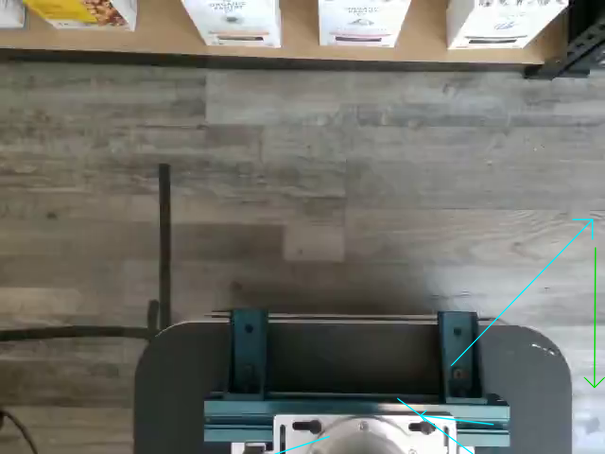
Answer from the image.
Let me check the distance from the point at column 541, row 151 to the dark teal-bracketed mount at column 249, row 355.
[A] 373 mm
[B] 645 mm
B
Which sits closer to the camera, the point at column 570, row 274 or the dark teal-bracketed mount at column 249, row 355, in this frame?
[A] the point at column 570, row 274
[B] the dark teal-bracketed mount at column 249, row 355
B
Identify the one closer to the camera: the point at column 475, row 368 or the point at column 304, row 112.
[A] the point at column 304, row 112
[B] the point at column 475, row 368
B
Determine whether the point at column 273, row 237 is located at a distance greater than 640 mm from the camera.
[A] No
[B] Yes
B
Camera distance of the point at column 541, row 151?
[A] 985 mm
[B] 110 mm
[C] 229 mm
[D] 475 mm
A
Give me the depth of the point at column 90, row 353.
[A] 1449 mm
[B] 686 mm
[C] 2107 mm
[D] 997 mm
D
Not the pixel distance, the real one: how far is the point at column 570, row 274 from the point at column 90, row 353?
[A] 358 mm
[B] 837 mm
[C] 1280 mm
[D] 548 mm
B
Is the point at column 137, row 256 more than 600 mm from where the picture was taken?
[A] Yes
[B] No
A
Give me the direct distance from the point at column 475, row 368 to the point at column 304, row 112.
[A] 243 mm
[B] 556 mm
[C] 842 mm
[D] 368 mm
B
